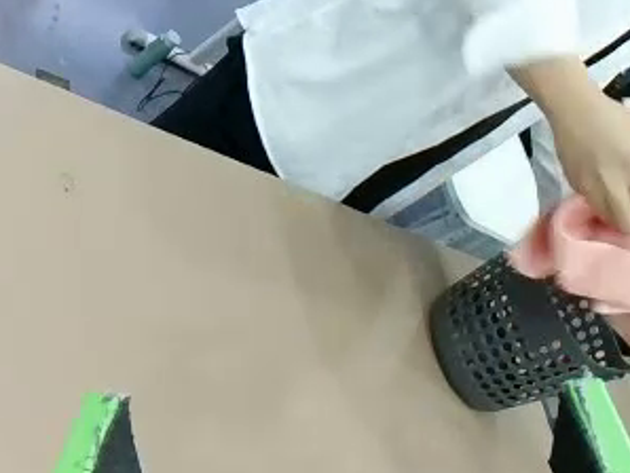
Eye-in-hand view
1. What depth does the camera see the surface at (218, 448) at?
Around 64.6 cm.
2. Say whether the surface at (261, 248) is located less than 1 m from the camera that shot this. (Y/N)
Y
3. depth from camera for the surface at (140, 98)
I'd estimate 223.5 cm.
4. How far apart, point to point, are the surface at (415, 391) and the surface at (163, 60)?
Around 165.6 cm.
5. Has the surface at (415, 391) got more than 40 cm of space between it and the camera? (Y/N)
Y
